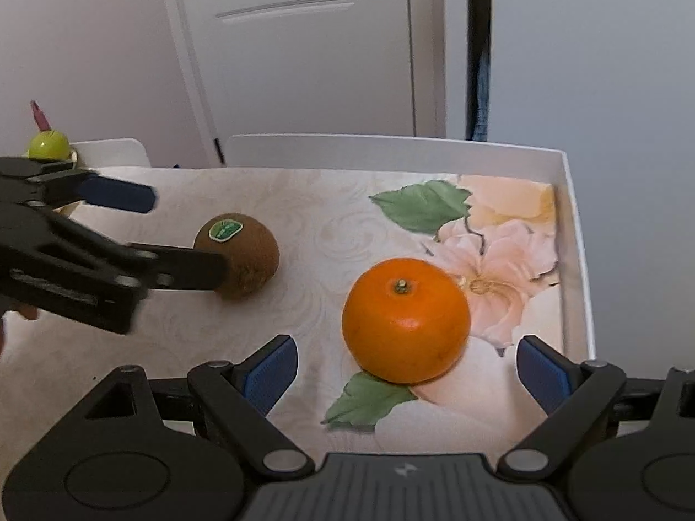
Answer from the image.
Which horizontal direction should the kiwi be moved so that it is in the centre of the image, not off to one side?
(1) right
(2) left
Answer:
1
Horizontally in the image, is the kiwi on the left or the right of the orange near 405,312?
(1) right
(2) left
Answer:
2
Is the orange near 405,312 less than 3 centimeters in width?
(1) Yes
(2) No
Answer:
2
